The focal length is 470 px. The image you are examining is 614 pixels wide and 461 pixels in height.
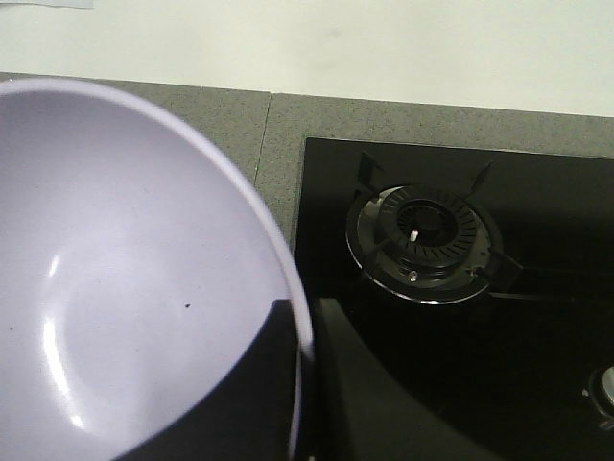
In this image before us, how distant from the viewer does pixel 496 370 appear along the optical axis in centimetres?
45.0

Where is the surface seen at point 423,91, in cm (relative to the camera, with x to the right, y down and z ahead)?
(17.4, -18.4, 70.9)

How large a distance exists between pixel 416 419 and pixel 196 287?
4.14 inches

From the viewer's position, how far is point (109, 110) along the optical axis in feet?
0.431

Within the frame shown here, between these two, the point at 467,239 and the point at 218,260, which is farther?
the point at 467,239

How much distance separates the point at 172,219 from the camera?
0.157 metres

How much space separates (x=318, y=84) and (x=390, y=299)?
0.363 metres

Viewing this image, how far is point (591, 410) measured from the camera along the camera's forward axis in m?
0.427

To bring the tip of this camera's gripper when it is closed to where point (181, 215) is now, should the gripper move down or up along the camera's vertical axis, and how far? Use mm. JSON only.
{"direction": "up", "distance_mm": 30}

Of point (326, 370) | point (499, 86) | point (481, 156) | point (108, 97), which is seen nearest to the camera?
point (326, 370)

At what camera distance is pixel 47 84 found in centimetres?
12.5

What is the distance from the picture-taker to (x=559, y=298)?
1.656ft

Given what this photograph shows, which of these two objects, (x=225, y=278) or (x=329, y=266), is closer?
(x=225, y=278)

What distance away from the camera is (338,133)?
0.672 m

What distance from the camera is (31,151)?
0.472 ft

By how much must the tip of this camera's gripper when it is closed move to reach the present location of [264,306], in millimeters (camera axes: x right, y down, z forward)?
(-13, -2, 24)

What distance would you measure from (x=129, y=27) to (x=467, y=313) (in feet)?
1.877

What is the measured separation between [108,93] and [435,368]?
0.407 meters

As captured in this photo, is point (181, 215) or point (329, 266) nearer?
point (181, 215)

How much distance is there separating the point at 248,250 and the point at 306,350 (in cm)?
4.4

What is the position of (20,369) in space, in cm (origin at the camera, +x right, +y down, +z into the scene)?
(-9.5, 5.1, 15.9)

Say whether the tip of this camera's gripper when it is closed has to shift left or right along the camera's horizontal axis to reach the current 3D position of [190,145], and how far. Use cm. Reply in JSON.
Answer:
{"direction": "left", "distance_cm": 3.3}

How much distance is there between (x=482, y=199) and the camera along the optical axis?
594mm

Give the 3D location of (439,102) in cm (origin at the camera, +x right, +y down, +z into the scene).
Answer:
(20.2, -17.1, 72.2)

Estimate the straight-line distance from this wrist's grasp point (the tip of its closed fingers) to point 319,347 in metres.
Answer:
0.025

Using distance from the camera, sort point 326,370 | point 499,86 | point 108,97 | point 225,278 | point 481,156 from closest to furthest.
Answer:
point 326,370 → point 108,97 → point 225,278 → point 481,156 → point 499,86
